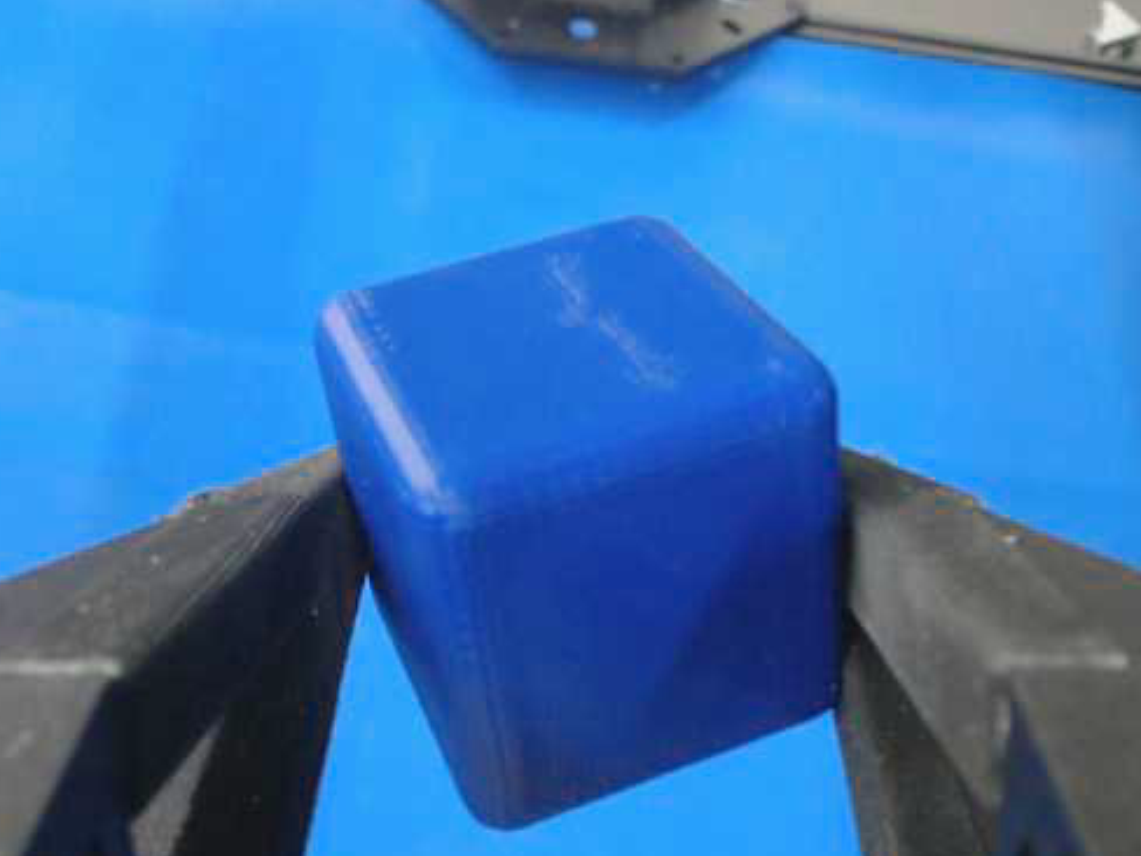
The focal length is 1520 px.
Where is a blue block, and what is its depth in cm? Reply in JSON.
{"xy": [588, 508], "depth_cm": 12.0}
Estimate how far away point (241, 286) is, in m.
0.575
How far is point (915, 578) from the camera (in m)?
0.113
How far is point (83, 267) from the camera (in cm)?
56.6
